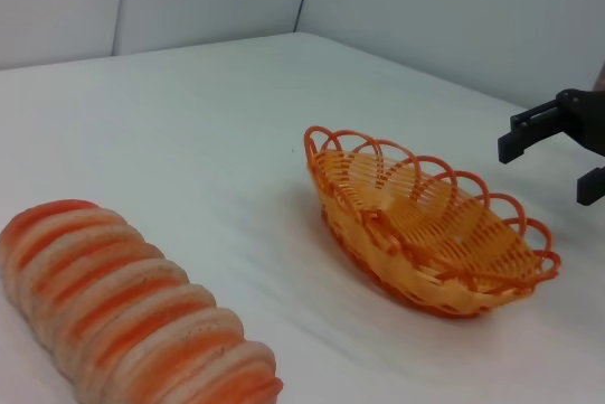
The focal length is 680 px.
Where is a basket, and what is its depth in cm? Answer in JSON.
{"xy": [434, 241], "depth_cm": 42.4}
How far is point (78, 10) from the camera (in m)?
0.574
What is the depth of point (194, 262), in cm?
35.3
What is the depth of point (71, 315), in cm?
24.9
